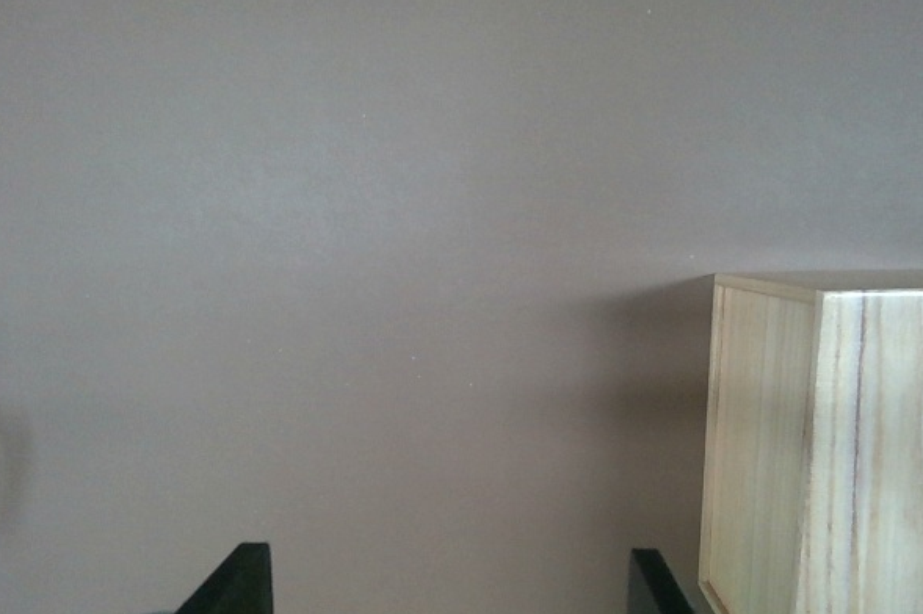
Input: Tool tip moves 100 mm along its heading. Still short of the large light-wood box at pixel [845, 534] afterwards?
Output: Yes.
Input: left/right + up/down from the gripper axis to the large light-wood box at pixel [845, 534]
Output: Go 0.269 m to the right and 0.093 m down.
